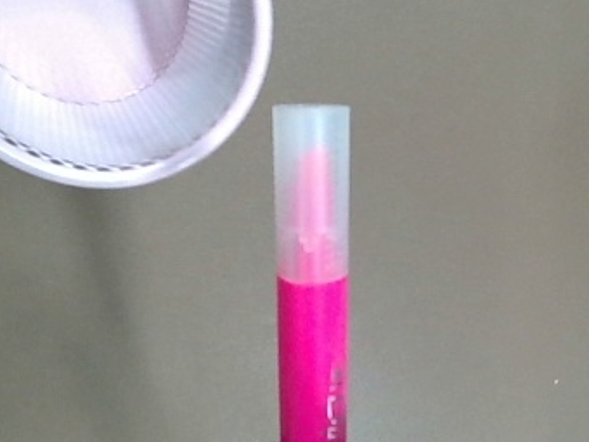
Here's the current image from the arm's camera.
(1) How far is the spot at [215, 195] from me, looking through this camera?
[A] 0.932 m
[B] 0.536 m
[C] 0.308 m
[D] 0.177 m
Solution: C
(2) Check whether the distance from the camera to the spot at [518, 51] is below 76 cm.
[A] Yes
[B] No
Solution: A
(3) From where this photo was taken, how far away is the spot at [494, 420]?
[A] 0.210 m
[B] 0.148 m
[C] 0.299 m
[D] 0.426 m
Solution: D
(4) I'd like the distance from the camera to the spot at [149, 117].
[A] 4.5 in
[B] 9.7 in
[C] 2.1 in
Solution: B
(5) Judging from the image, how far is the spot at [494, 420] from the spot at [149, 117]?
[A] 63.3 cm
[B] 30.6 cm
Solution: B
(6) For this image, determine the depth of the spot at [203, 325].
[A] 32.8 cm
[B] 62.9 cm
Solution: A
